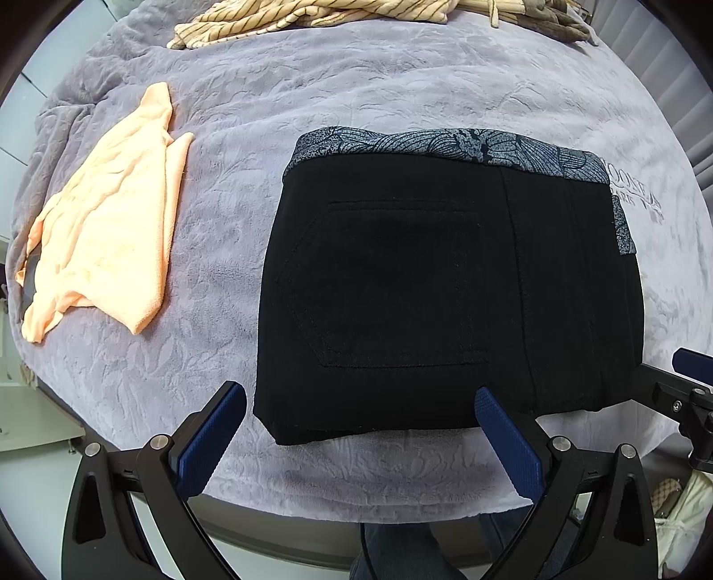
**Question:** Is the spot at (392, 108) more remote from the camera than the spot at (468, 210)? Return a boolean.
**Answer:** true

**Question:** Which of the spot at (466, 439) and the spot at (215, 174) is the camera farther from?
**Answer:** My answer is the spot at (215, 174).

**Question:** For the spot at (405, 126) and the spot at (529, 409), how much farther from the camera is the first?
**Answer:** 100 mm farther.

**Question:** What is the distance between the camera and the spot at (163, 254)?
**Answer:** About 206 mm from the camera.

